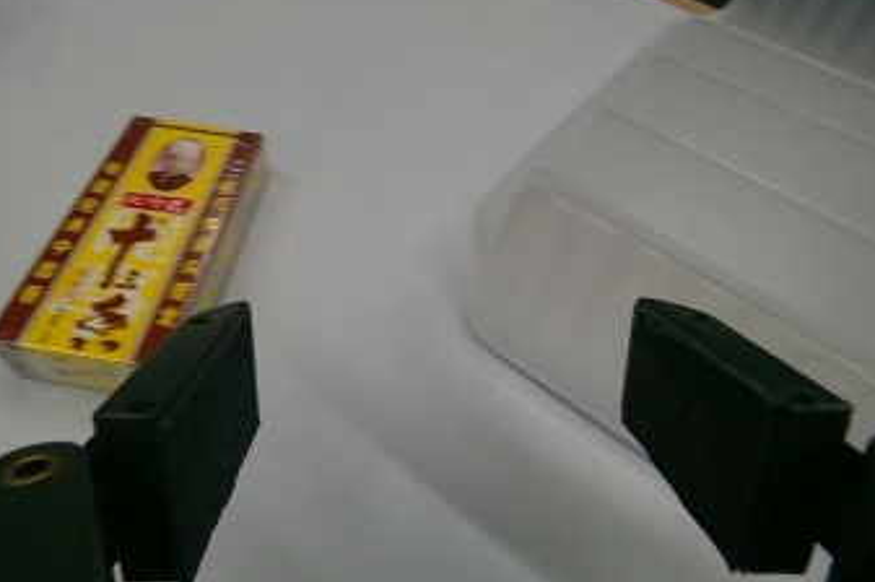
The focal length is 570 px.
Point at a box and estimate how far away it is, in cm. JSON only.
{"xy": [128, 271], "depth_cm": 19.7}
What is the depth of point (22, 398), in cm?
19.2
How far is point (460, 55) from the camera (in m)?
0.340
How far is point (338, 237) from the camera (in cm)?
24.7
